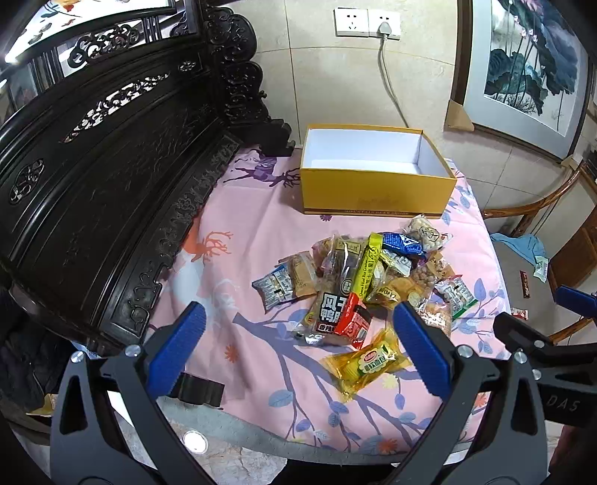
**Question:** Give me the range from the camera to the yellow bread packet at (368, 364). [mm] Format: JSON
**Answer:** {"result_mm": 267}

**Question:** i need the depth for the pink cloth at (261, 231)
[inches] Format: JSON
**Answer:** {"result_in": 19.1}

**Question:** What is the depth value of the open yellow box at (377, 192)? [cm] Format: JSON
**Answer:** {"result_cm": 43.1}

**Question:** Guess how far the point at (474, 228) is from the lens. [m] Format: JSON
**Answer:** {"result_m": 0.432}

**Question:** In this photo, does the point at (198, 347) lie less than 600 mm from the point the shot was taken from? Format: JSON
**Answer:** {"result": true}

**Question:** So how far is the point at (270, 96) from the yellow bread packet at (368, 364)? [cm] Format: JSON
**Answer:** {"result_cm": 71.2}

